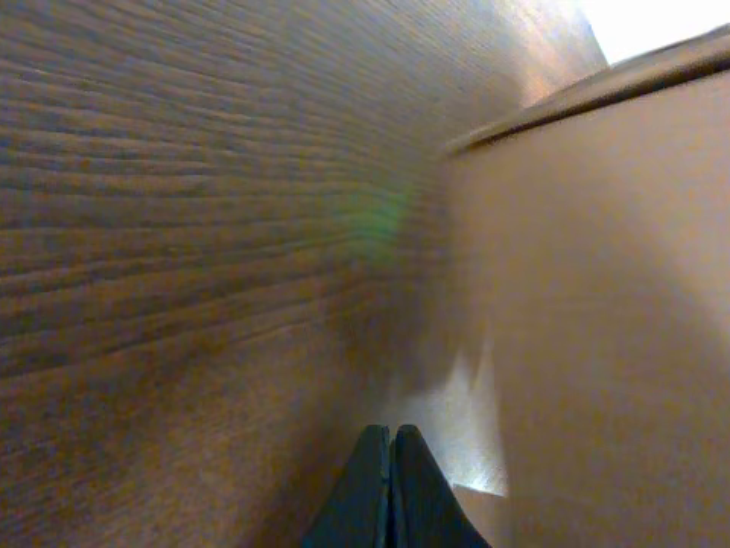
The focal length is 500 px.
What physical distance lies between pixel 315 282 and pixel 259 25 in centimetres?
7.5

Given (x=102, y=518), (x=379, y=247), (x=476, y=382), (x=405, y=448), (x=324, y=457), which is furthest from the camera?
(x=476, y=382)

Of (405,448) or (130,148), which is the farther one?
(130,148)

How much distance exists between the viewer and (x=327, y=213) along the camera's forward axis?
0.163 m

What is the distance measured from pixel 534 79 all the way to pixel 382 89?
0.746 ft

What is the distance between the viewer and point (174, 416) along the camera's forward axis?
0.119 m

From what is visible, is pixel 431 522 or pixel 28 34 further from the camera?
pixel 28 34

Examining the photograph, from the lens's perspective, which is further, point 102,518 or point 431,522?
point 102,518

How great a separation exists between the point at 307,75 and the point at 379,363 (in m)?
0.108

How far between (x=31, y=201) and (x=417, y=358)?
0.539ft

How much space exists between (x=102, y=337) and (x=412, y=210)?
137 mm

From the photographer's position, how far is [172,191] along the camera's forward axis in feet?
0.378

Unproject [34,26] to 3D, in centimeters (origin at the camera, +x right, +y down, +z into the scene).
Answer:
(-5.8, -4.4, 9.1)

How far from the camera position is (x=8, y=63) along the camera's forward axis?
0.088m

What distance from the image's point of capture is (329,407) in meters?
0.170

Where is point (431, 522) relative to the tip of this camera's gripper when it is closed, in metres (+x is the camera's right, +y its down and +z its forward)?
(0.002, -0.004, -0.036)

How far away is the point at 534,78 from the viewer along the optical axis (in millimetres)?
363

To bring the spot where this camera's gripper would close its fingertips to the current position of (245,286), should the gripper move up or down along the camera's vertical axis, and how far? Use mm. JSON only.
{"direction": "up", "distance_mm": 30}

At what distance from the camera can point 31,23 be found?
9.0 centimetres

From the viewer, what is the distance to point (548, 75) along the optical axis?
393 millimetres

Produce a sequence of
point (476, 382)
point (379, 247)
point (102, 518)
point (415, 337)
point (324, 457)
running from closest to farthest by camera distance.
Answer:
point (102, 518), point (324, 457), point (379, 247), point (415, 337), point (476, 382)

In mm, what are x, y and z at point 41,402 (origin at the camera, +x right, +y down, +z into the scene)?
(-60, 24, 95)

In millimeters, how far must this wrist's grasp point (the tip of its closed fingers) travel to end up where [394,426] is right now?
119

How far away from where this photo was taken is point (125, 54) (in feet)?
0.343

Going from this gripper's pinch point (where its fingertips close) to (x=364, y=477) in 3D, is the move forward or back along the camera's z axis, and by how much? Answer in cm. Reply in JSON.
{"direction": "back", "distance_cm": 2.4}

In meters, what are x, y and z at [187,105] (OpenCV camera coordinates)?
(-0.041, -0.039, 0.117)

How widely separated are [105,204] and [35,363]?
33 millimetres
